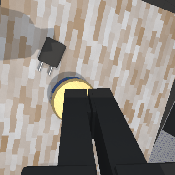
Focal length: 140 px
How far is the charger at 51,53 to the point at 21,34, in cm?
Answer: 6.1
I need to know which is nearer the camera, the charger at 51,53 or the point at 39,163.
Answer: charger at 51,53
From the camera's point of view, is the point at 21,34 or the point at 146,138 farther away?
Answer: point at 146,138
